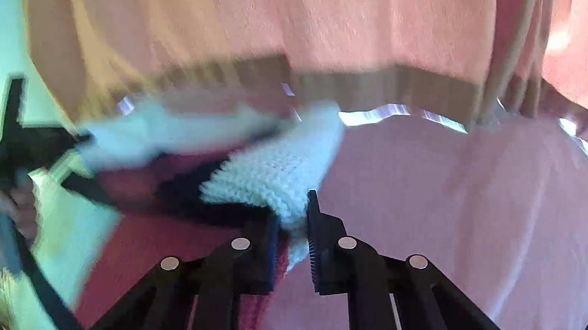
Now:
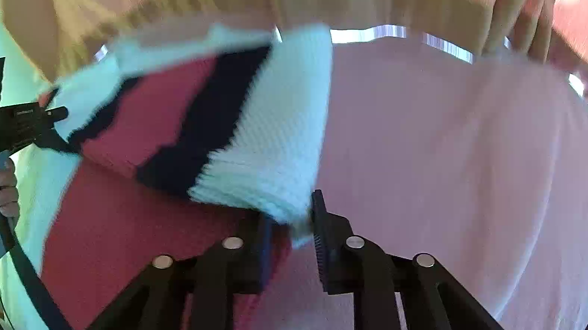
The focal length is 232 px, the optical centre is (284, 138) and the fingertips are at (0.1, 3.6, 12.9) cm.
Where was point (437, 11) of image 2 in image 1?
[435, 89]
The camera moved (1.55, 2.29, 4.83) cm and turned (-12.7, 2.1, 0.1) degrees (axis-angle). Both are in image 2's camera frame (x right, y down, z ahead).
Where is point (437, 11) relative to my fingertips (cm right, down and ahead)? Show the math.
In image 1: (435, 89)
Lens distortion: too large to triangulate
Estimated depth ≈ 17.7 cm
Right of the camera ≈ 16.3 cm
Down from the camera ≈ -13.5 cm
From the fingertips = (right, down, depth) - fingertips = (16.3, -13.5, 17.7) - (0.1, 3.6, 12.9) = (16.2, -17.1, 4.8) cm
Would closing now pinch that exact spot? no
